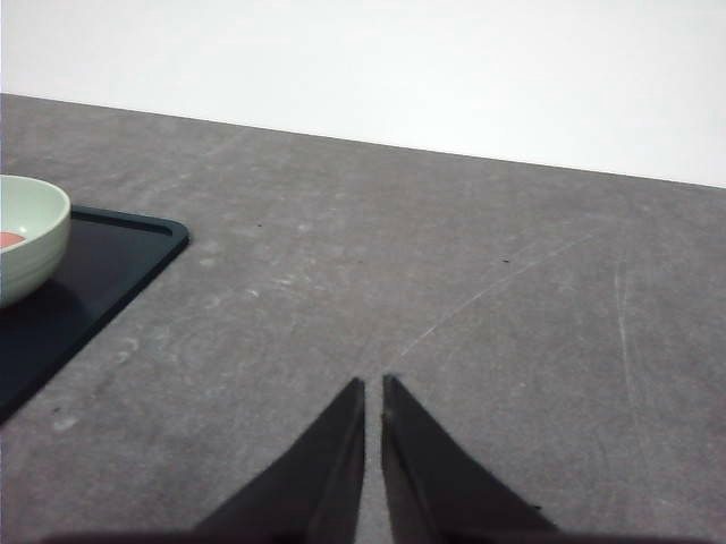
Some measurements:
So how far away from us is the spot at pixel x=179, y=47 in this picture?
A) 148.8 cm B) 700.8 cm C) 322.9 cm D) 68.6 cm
D)
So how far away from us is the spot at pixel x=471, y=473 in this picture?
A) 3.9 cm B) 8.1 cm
B)
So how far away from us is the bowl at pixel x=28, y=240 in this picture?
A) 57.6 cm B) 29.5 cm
B)
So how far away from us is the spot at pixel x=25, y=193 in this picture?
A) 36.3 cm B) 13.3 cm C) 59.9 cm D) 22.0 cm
A)
